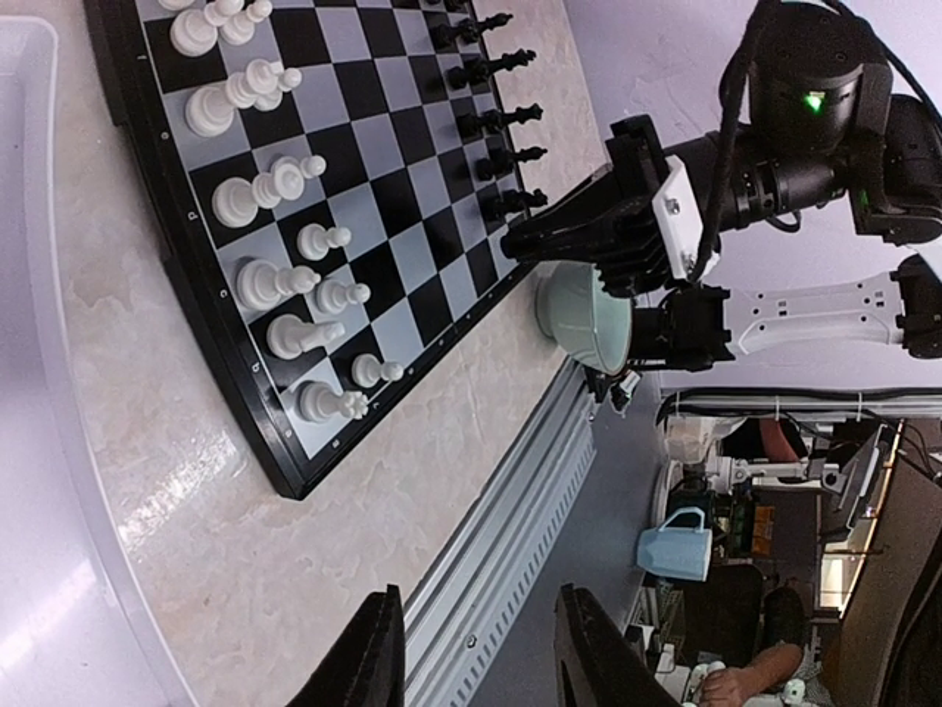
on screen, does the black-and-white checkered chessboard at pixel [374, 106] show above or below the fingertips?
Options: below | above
above
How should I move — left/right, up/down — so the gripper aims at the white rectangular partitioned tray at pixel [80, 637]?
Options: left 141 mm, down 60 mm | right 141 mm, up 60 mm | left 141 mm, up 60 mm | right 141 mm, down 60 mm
left 141 mm, down 60 mm
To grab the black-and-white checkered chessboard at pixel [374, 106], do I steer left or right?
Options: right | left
left
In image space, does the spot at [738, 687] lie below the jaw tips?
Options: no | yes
yes
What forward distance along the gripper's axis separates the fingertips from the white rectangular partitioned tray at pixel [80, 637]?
10 mm
